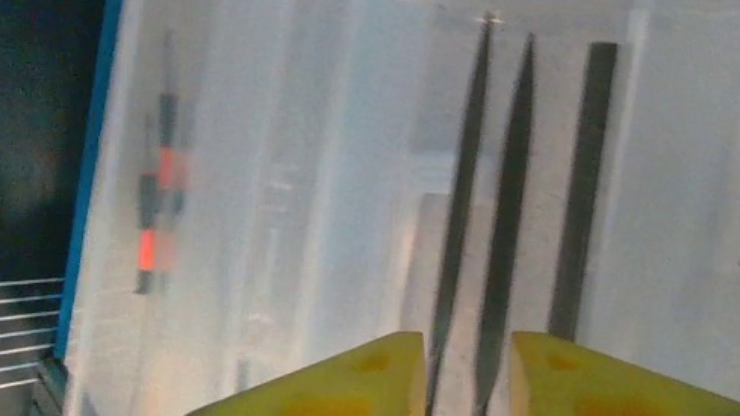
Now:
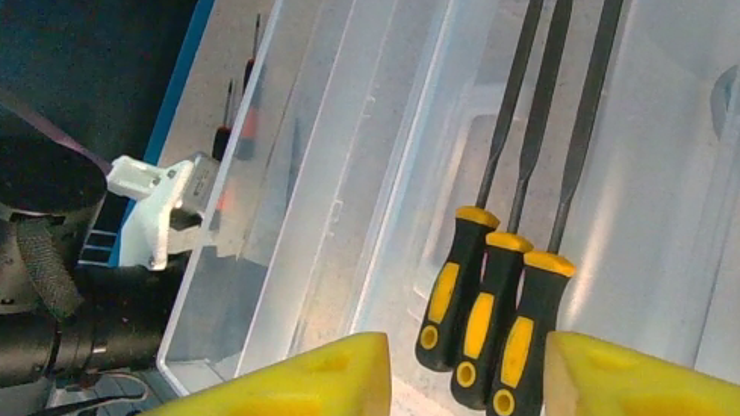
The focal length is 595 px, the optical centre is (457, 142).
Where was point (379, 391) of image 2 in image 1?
on the gripper
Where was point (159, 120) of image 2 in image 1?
[85, 150]
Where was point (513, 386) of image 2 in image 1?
out of view
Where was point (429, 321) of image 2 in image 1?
out of view
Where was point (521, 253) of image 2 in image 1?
out of view
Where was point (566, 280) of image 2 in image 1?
out of view
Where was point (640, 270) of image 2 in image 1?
out of view
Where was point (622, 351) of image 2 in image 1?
on the gripper
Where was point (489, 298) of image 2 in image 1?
out of view
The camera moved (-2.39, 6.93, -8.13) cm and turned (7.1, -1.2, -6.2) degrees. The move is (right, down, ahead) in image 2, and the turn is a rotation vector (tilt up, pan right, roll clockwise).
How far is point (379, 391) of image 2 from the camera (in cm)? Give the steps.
Same point in image 1: it moves with the camera, so can't triangulate
Estimated depth ≈ 8.1 cm
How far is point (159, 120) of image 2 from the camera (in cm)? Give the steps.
Same point in image 1: (85, 150)
Lens distortion: small
Corrected for the turn = (85, 150) rotated by (-7.1, 1.2, 6.2) degrees = (98, 184)
Shift in y = 184 − 120 = 64 px
Pixels from centre = 184 − 142 = 42 px
Depth = (focal length × move down − pixels from centre × move ahead) / shift = (595 × 6.93 − 42 × (-8.13)) / 64 = (4123.35 − (-341.46)) / 64 = 4464.81 / 64 = 69.8 cm
